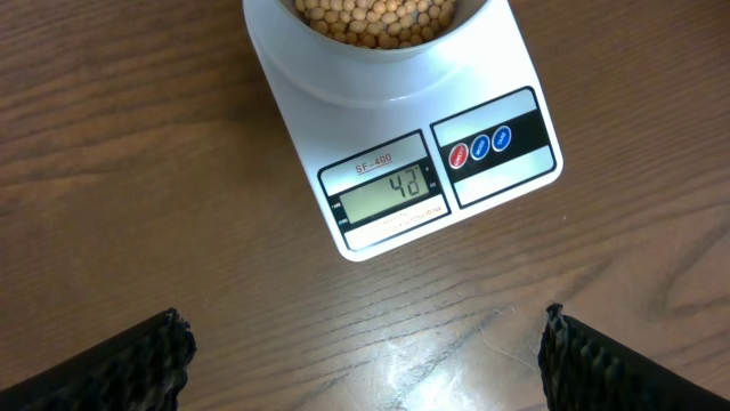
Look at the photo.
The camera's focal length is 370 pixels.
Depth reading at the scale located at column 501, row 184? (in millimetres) 230mm
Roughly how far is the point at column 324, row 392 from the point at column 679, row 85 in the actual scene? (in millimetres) 314mm
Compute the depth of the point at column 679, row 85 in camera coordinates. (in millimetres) 249mm
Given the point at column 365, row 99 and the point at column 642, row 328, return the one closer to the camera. the point at column 365, row 99
